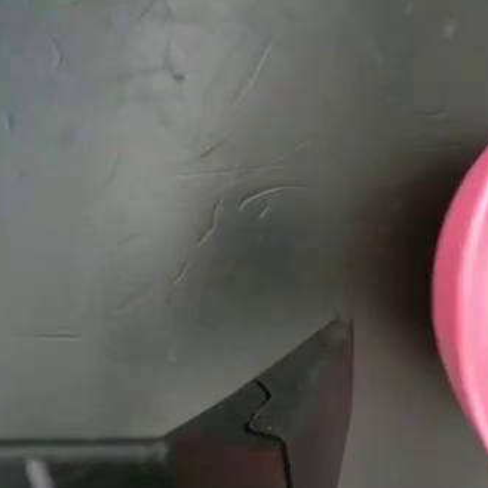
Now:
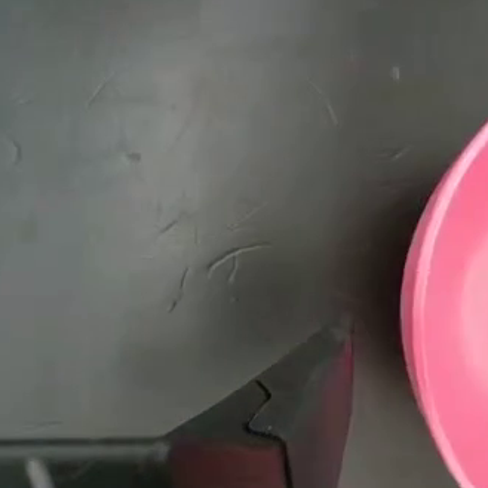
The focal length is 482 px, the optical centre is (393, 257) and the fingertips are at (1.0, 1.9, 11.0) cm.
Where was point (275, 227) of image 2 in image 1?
[311, 170]
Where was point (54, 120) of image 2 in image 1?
[101, 29]
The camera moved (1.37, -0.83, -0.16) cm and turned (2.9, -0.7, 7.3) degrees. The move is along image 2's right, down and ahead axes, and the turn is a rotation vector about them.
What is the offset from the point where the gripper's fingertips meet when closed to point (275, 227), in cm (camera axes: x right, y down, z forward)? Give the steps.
Match in image 1: (311, 170)
Lens distortion: small
Corrected for the turn = (311, 170) rotated by (-2.9, 0.7, -7.3) degrees = (309, 206)
Shift in x = 309 - 275 = 34 px
Pixels from centre = 309 - 393 = -84 px
Depth = (focal length * move right - pixels from centre * move ahead) / shift = (482 * 1.37 - (-84) * (-0.16)) / 34 = (660.34 - 13.44) / 34 = 646.9 / 34 = 19.0 cm
Right of the camera = (x - centre x) * depth / focal length = (275 - 393) * 19.0 / 482 = -4.7 cm
Down from the camera = (y - centre y) * depth / focal length = (227 - 257) * 19.0 / 482 = -1.2 cm
Offset = (right, down, depth) - fingertips = (-4.7, -1.2, 19.0) - (1.0, 1.9, 11.0) = (-5.7, -3.1, 8.0) cm
Is that point where the fingertips would close? no
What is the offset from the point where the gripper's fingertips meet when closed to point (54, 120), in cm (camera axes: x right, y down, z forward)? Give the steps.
Match in image 1: (101, 29)
Lens distortion: small
Corrected for the turn = (101, 29) rotated by (-2.9, 0.7, -7.3) degrees = (90, 97)
Shift in x = 90 - 54 = 36 px
Pixels from centre = 90 - 393 = -303 px
Depth = (focal length * move right - pixels from centre * move ahead) / shift = (482 * 1.37 - (-303) * (-0.16)) / 36 = (660.34 - 48.48) / 36 = 611.86 / 36 = 17.0 cm
Right of the camera: about -12.2 cm
Down from the camera: about -4.9 cm
Offset = (right, down, depth) - fingertips = (-12.2, -4.9, 17.0) - (1.0, 1.9, 11.0) = (-13.2, -6.8, 6.0) cm
Is that point where the fingertips would close? no
